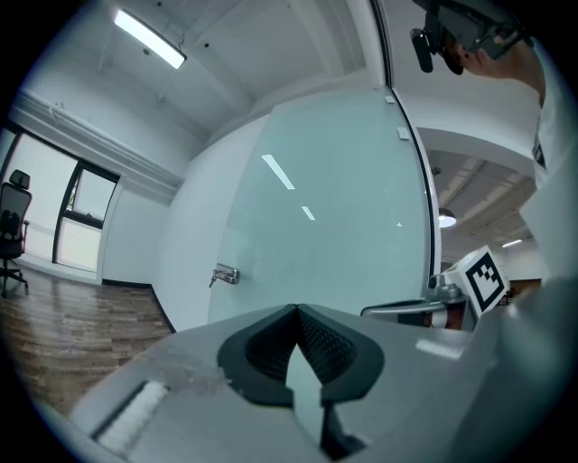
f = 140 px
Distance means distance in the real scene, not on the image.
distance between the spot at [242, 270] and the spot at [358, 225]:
20.8 inches
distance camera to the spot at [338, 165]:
20.7 inches
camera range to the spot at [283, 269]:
20.4 inches
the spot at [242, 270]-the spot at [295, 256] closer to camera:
the spot at [295, 256]
